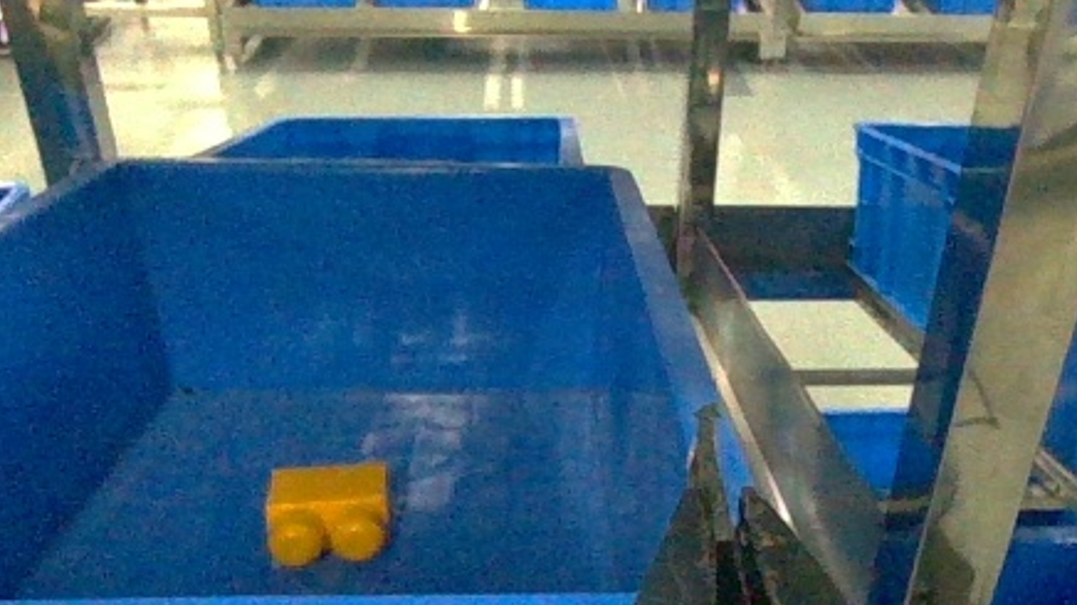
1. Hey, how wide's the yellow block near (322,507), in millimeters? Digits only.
45
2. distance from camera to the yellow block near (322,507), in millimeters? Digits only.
531
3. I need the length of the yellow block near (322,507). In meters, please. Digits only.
0.063
